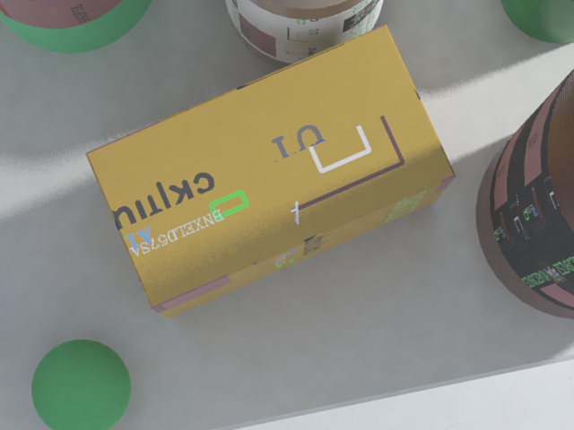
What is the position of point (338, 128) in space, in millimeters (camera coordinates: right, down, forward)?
(19, -32, 487)

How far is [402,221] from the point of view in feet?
1.828

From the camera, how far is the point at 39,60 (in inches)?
22.29

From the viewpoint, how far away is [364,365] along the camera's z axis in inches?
21.63

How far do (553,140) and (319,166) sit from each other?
0.114m

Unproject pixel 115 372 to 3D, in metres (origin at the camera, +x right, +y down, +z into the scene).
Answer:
(-0.068, 0.062, 0.518)

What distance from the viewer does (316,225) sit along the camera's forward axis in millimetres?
482

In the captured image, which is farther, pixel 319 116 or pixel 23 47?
pixel 23 47

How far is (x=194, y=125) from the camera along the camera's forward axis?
48.7 centimetres

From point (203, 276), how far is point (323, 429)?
2.906ft

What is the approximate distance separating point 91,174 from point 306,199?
0.392 ft

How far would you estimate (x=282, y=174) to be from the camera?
484 mm

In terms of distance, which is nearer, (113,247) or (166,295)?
(166,295)

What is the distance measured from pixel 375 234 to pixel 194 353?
9.2cm

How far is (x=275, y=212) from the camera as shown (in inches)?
19.00

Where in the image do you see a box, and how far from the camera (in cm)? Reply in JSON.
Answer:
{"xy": [272, 172], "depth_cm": 48.5}

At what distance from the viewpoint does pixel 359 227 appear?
20.35 inches
